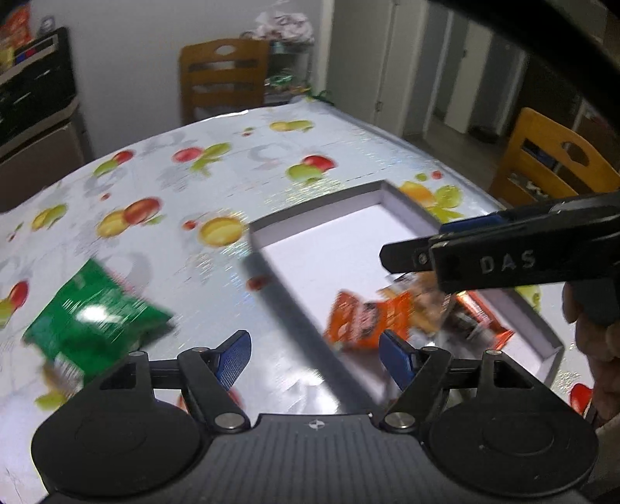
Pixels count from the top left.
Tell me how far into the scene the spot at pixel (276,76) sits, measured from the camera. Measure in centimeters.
124.4 centimeters.
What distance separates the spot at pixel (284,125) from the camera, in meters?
0.553 meters.
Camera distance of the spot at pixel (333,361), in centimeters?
22.0 centimeters.
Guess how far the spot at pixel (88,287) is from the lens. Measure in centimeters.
19.0 centimeters.
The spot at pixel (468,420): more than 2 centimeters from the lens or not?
Yes.
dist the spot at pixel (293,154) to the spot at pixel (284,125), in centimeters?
14.1 centimeters.
